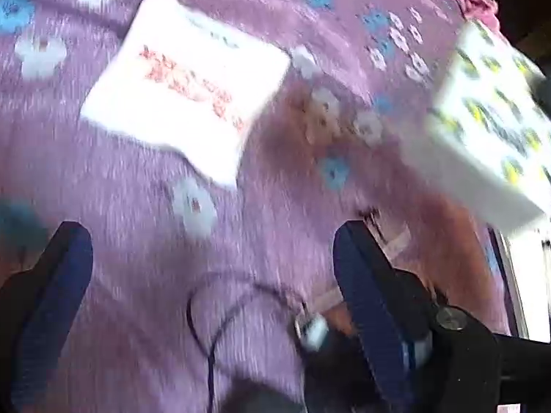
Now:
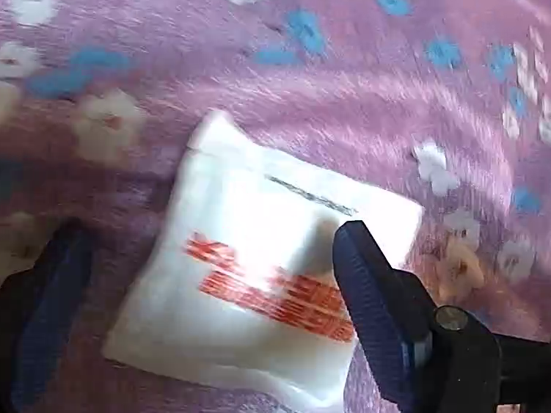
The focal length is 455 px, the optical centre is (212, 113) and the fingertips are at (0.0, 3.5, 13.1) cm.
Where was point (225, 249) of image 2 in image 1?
[160, 55]
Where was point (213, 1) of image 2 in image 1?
out of view
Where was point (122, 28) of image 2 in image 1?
out of view
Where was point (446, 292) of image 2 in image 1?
[312, 136]
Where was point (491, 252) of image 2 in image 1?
[348, 120]
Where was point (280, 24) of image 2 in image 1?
out of view
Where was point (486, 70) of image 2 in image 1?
[358, 20]
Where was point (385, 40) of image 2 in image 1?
out of view
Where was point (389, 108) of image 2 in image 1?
[268, 12]
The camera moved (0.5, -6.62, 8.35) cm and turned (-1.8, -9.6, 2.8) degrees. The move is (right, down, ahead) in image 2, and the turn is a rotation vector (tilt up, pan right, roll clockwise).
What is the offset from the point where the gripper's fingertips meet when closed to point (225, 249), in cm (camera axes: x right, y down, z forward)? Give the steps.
In image 1: (160, 55)
Lens distortion: small
With the camera's turn undone = (160, 55) rotated by (1.8, 9.6, -2.8) degrees = (233, 41)
Parallax in y = 41 - 249 = -208 px
Pixels from centre = 41 - 113 = -72 px
Depth = (focal length * move down - pixels from centre * move ahead) / parallax = (455 * (-6.62) - (-72) * 8.35) / (-208) = (-3012.1 - (-601.2)) / (-208) = -2410.9 / (-208) = 11.6 cm
Right of the camera = (x - centre x) * depth / focal length = (225 - 212) * 11.6 / 455 = 0.3 cm
Down from the camera = (y - centre y) * depth / focal length = (249 - 113) * 11.6 / 455 = 3.5 cm
Offset = (right, down, depth) - fingertips = (0.3, 3.5, 11.6) - (0.0, 3.5, 13.1) = (0.3, 0.0, -1.5) cm
Would closing now pinch that exact spot? yes
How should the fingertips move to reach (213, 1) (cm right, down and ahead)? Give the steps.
In image 1: out of view, so can't triangulate
Estimated depth ≈ 18.7 cm
Right of the camera = (x - centre x) * depth / focal length = (213 - 212) * 18.7 / 455 = 0.0 cm
Down from the camera = (y - centre y) * depth / focal length = (1 - 113) * 18.7 / 455 = -4.6 cm
Offset = (right, down, depth) - fingertips = (0.0, -4.6, 18.7) - (0.0, 3.5, 13.1) = (0.0, -8.1, 5.6) cm
Would closing now pinch that exact spot? no
